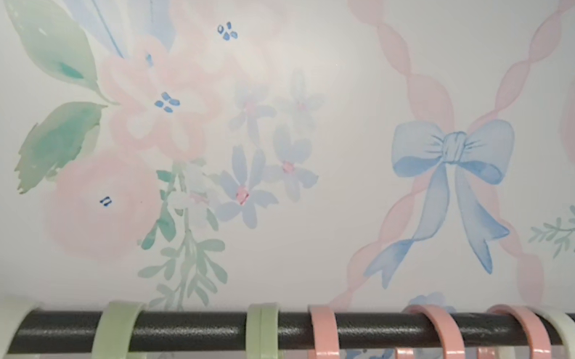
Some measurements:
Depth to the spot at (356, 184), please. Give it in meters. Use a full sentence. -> The spot at (356, 184) has a depth from the camera of 0.473 meters.
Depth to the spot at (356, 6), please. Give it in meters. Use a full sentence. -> The spot at (356, 6) has a depth from the camera of 0.453 meters.
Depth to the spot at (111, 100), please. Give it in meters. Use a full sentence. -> The spot at (111, 100) has a depth from the camera of 0.380 meters.
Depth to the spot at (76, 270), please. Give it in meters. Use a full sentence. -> The spot at (76, 270) has a depth from the camera of 0.381 meters.
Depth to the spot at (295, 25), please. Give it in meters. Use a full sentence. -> The spot at (295, 25) has a depth from the camera of 0.433 meters.
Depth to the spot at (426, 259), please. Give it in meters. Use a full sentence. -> The spot at (426, 259) has a depth from the camera of 0.513 meters.
